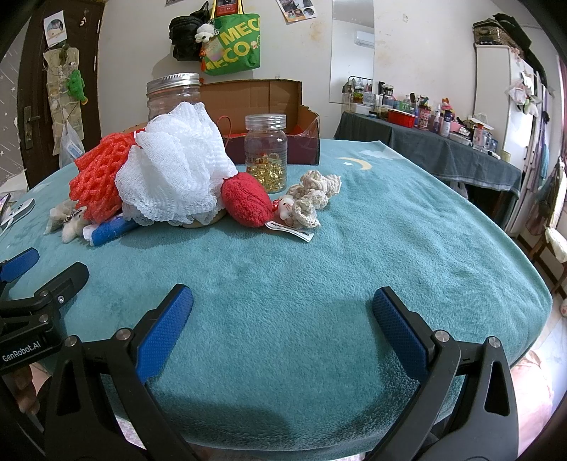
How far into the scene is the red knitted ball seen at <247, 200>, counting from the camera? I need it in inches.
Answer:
around 5.8 in
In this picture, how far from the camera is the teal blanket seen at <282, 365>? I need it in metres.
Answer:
around 0.079 m
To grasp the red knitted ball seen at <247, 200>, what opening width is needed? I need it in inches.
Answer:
around 1.2 in
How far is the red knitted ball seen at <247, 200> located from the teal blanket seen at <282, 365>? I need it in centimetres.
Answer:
around 10.5 cm
